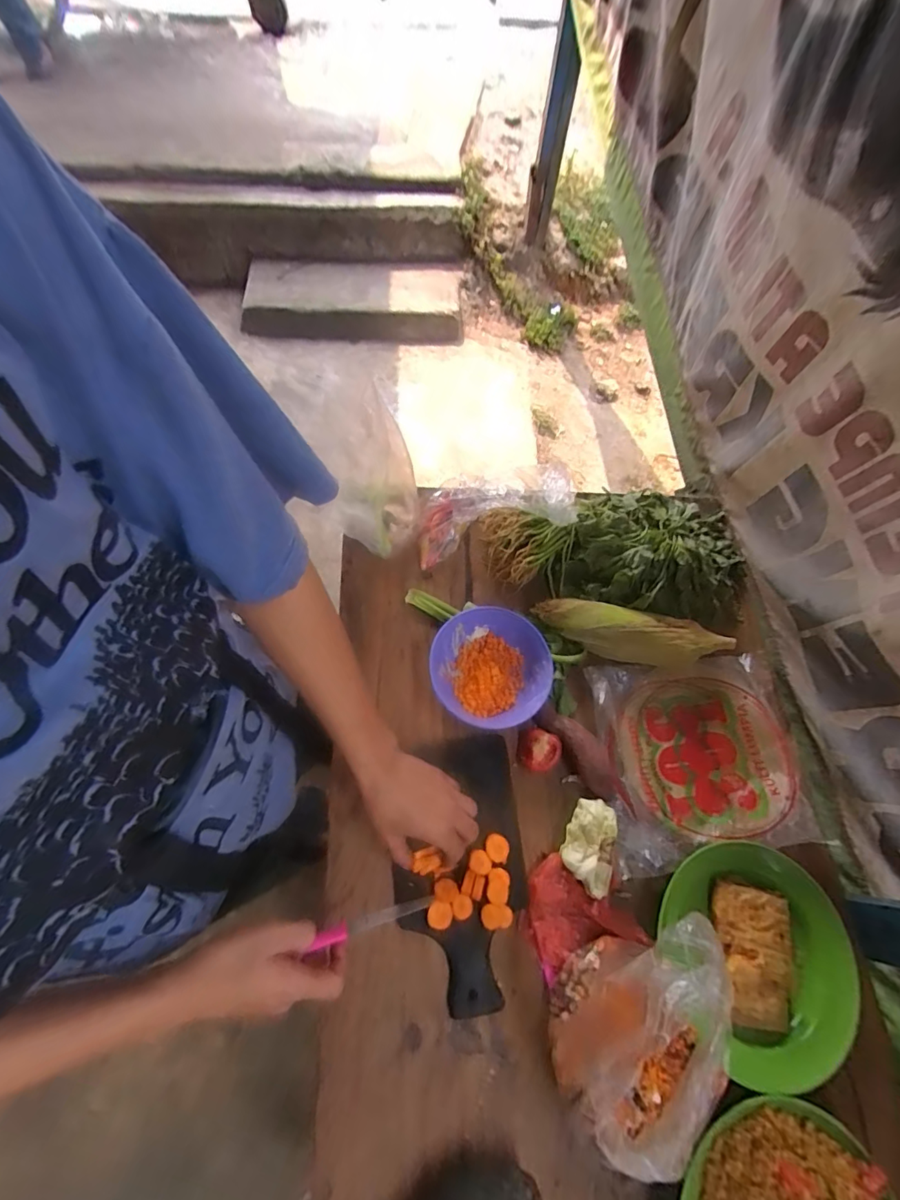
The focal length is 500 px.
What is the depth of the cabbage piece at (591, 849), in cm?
54.6
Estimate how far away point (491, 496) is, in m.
0.65
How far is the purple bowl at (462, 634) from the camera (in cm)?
62.1
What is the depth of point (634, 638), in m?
0.62
